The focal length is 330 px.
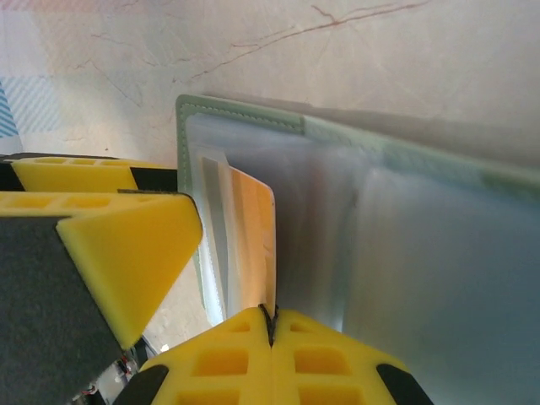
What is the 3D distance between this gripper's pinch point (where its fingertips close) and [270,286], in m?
0.012

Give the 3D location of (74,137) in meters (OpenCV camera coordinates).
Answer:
(-0.152, -0.052, 0.261)

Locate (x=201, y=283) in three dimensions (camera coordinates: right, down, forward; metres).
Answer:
(-0.032, 0.040, 0.164)

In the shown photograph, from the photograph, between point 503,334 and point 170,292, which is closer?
point 503,334

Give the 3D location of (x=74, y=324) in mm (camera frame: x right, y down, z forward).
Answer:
(-43, 27, 74)

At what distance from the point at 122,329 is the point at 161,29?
0.107 m

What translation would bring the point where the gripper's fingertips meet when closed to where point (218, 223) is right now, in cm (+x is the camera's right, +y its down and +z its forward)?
(-2.0, -2.7, 3.7)

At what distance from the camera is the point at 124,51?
152 millimetres

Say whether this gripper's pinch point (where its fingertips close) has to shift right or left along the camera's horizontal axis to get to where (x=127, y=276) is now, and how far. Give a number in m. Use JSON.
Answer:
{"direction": "left", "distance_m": 0.035}

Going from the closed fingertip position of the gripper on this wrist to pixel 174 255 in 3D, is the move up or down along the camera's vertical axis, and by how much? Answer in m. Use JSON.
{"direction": "up", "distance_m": 0.021}

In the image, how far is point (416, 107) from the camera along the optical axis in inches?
2.64

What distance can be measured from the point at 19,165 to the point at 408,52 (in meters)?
0.128

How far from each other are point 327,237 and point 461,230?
3.6 centimetres

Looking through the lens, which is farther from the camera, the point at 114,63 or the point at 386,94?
the point at 114,63

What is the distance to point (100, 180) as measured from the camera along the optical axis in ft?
0.409

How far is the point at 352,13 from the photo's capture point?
0.231 ft

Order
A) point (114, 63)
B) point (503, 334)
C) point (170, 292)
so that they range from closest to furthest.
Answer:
1. point (503, 334)
2. point (114, 63)
3. point (170, 292)

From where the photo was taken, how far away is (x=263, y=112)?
0.321 ft

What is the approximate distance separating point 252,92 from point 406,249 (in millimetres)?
62

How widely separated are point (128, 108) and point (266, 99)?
4.02 inches

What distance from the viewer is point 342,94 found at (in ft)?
0.257

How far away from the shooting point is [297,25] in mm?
81

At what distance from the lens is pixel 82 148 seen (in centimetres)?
25.6

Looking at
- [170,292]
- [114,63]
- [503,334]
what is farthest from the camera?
[170,292]

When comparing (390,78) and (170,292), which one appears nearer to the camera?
(390,78)

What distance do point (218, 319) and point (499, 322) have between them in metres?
0.121

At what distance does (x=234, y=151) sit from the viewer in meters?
0.113
